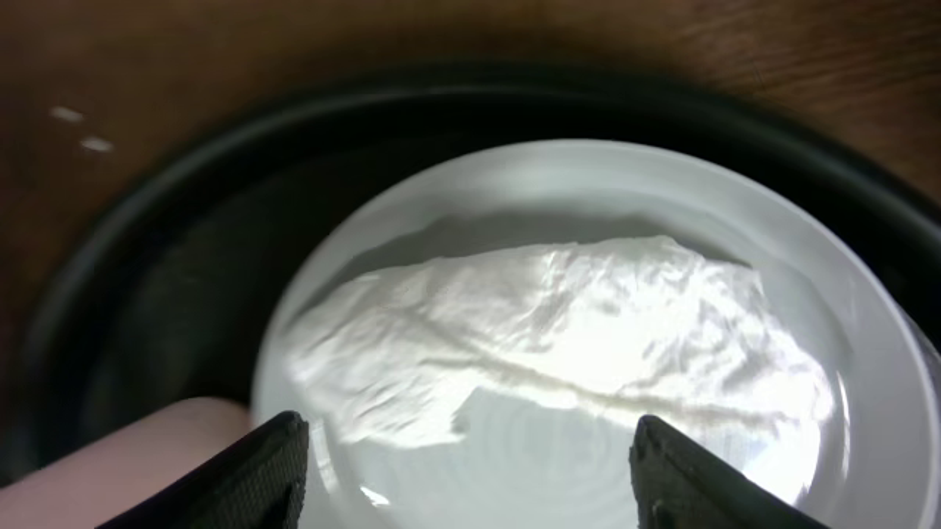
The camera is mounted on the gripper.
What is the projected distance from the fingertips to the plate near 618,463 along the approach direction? 42 mm.
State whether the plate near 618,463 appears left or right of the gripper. Right, no doubt.
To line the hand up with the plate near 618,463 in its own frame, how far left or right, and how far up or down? Move the gripper 49 mm right and 53 mm down.
